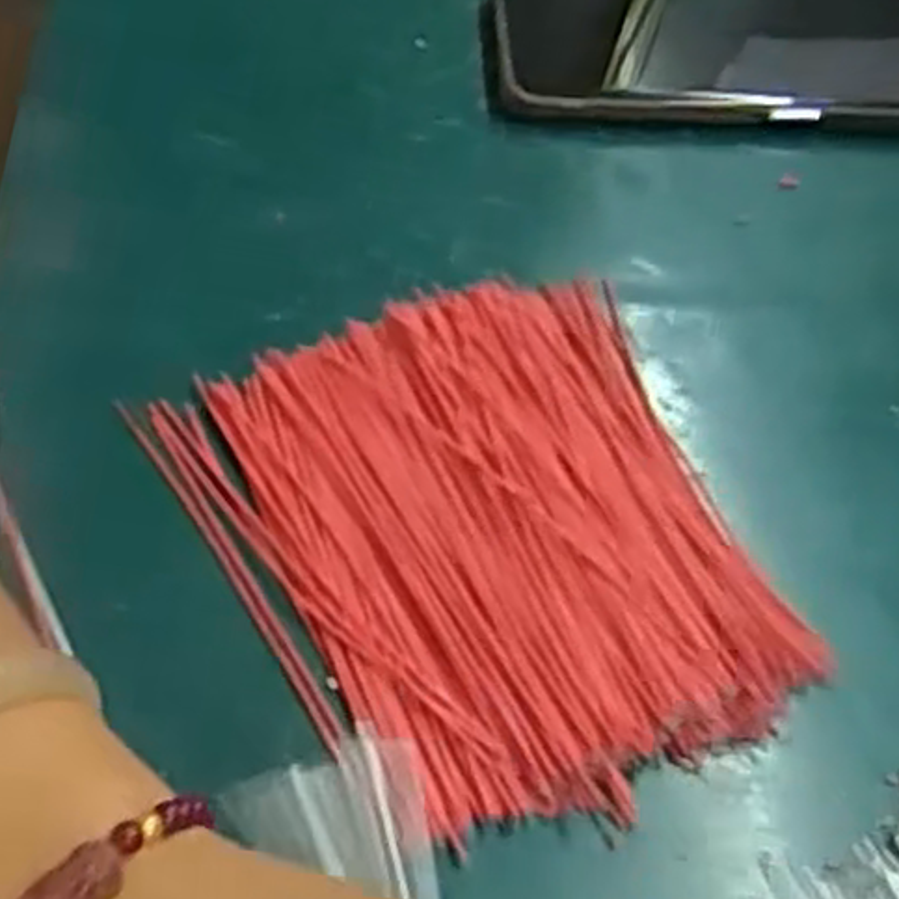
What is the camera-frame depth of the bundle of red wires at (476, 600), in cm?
35.7
